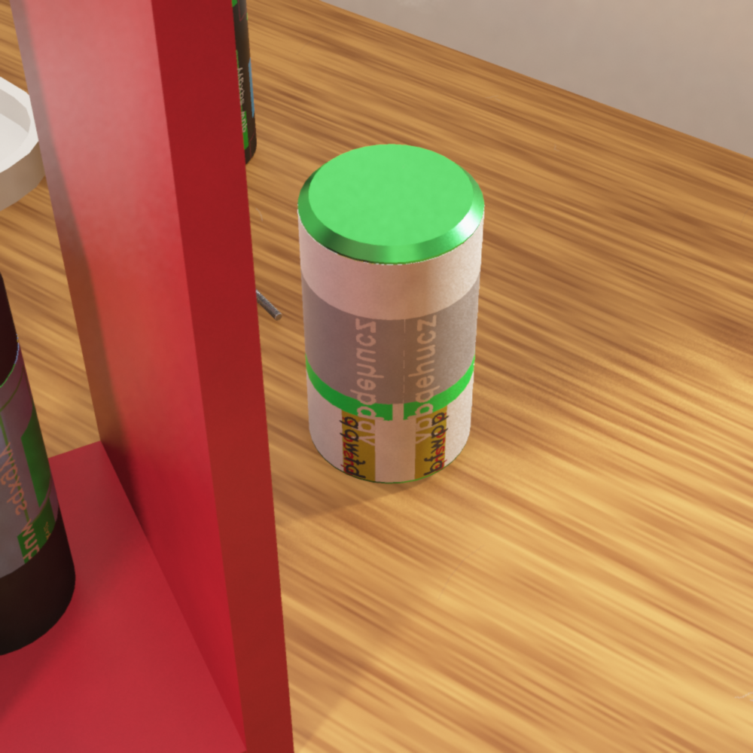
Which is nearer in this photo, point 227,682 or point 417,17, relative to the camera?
point 227,682

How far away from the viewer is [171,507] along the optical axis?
1.470 feet

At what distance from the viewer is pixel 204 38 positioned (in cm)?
28.2

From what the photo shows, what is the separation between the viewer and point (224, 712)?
475 millimetres

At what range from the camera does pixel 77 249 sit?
1.500ft

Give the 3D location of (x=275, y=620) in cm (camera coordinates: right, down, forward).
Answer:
(-3.0, 7.2, 42.3)

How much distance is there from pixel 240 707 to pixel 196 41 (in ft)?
0.78

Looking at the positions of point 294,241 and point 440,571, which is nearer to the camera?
point 440,571

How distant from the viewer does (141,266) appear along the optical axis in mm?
366

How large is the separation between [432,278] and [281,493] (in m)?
0.12

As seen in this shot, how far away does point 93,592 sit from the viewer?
1.672 feet

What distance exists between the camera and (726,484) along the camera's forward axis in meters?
0.57

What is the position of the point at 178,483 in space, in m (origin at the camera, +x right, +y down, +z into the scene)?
(-0.059, 0.031, 0.421)

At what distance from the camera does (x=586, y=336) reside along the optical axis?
0.63 meters

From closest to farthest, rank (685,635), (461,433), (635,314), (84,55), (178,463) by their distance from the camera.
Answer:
1. (84,55)
2. (178,463)
3. (685,635)
4. (461,433)
5. (635,314)

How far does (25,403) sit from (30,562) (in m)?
0.06

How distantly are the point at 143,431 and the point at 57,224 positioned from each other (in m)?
0.08
